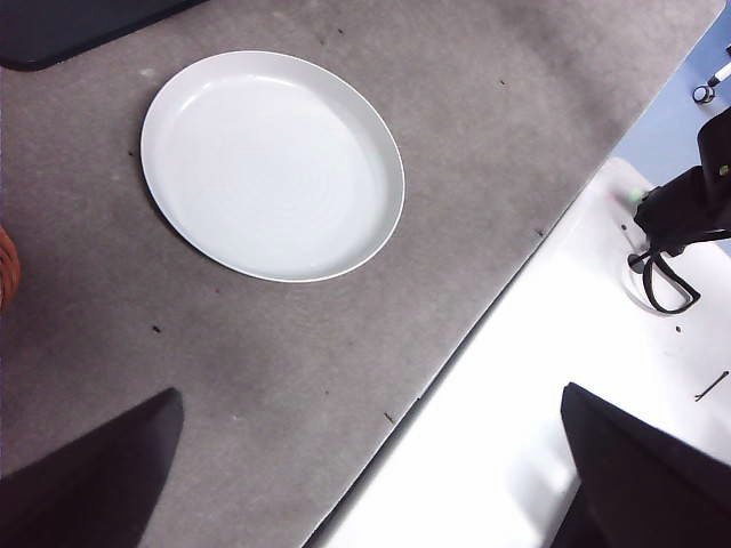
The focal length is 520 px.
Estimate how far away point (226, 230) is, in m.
0.351
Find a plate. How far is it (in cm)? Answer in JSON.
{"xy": [272, 166], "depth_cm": 38.1}
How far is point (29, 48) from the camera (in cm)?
34.2
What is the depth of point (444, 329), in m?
0.390
